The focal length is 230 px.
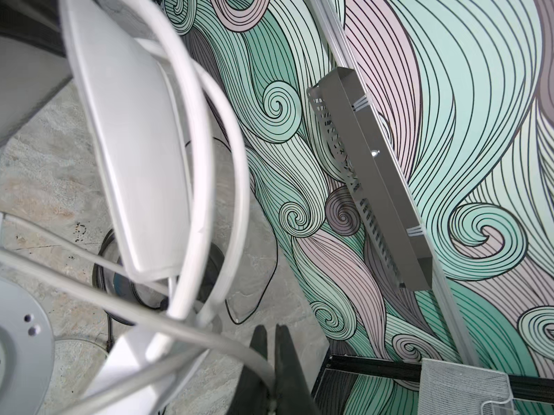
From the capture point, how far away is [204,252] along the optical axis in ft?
0.26

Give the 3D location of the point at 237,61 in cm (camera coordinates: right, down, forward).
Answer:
(-10.9, -37.3, 62.7)

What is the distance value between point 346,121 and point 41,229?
1.670 ft

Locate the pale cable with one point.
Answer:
[180, 334]

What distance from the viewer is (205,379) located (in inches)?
18.53

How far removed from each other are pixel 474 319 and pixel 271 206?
559 millimetres

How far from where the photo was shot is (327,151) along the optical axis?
598 mm

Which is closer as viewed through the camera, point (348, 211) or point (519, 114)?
point (519, 114)

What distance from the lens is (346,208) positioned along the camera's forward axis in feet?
2.04

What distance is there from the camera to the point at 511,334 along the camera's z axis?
20.52 inches

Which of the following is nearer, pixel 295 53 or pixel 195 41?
pixel 295 53

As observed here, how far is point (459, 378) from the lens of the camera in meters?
0.53

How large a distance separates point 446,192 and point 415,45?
0.28 meters

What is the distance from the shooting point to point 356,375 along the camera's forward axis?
29.40 inches

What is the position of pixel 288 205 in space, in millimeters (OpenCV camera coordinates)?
(36, -6, 710)

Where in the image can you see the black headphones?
(130, 284)

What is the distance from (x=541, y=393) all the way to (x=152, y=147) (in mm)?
830

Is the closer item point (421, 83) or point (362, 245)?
point (421, 83)

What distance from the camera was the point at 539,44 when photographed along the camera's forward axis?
0.36m
